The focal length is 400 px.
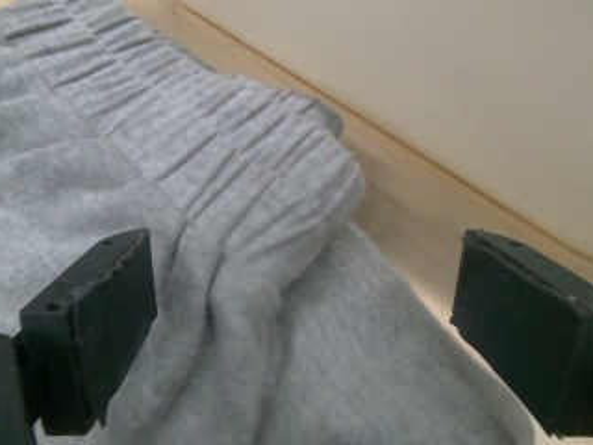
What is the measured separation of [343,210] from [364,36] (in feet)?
0.177

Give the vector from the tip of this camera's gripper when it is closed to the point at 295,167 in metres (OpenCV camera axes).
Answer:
(-0.001, -0.023, 0.008)

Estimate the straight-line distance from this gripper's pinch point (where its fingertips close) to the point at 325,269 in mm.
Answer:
10

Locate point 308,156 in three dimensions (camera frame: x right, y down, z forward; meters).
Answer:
(0.003, -0.020, 0.123)

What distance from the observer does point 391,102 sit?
137 mm

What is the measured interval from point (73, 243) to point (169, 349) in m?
0.046

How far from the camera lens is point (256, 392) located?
87 mm

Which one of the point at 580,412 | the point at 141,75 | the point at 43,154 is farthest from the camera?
the point at 141,75

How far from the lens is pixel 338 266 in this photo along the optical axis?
0.354ft

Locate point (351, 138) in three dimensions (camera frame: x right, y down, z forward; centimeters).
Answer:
(2.1, -3.3, 15.9)

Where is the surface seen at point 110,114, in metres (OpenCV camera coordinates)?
(-0.072, -0.042, 0.150)

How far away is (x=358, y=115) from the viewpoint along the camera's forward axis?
160mm

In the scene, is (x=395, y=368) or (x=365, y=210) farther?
(x=365, y=210)

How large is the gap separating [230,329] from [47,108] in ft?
0.407

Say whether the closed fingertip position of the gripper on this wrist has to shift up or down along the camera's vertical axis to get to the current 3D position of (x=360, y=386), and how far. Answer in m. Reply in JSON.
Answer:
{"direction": "down", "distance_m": 0.030}

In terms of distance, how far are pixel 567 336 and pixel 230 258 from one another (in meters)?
0.070

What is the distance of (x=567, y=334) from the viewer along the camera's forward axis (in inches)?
2.60

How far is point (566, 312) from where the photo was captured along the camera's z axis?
0.218 ft

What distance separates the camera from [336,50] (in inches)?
5.44

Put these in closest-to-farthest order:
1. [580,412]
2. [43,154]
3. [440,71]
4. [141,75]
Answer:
[580,412]
[440,71]
[43,154]
[141,75]

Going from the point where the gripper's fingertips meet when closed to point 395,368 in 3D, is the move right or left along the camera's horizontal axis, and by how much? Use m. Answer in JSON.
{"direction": "right", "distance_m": 0.021}

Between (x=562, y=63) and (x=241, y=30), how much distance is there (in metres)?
0.129

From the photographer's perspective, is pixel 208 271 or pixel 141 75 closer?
pixel 208 271

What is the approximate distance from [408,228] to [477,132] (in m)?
0.037

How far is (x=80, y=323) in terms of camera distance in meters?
0.058

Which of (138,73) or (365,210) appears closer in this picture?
(365,210)

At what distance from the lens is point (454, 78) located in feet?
0.360
